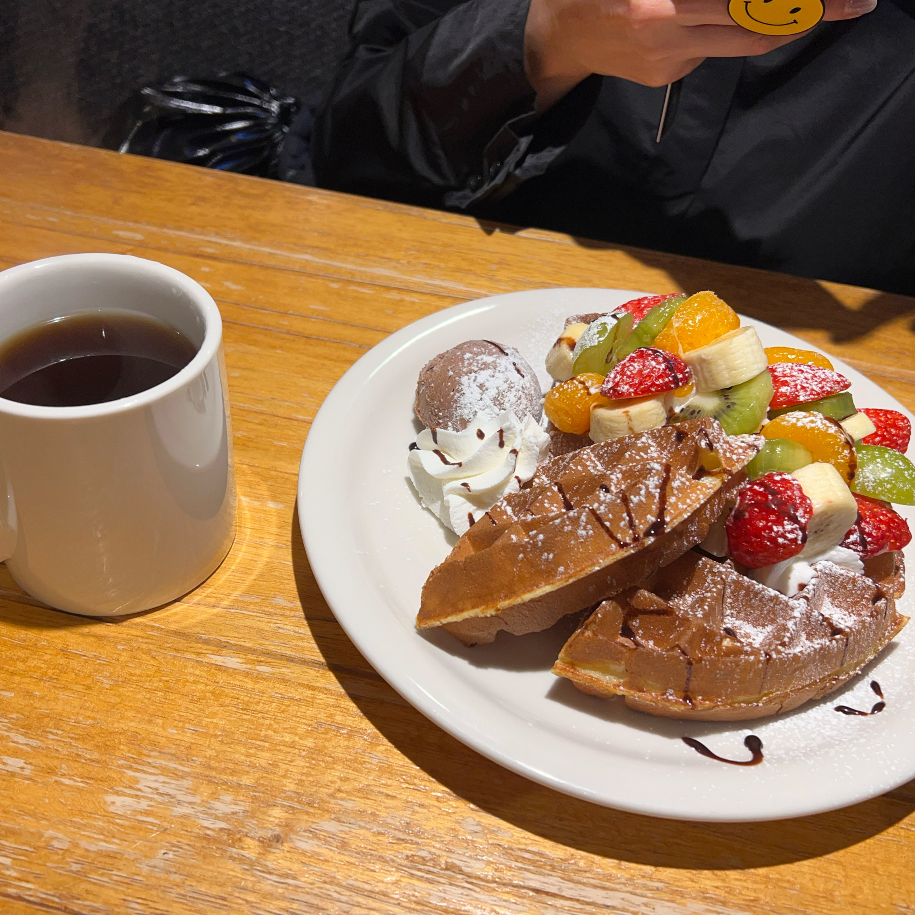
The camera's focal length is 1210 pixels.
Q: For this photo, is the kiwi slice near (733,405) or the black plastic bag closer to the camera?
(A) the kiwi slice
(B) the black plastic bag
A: A
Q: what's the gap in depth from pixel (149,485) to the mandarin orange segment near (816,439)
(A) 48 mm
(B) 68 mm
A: B
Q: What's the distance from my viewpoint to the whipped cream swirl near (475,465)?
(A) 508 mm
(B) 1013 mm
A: A
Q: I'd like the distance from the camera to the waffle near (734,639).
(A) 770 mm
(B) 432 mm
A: B
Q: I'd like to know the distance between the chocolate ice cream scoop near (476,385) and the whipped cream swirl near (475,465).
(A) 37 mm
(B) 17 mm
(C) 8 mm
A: A
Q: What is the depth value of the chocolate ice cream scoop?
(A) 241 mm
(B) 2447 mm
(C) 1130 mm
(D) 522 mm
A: D
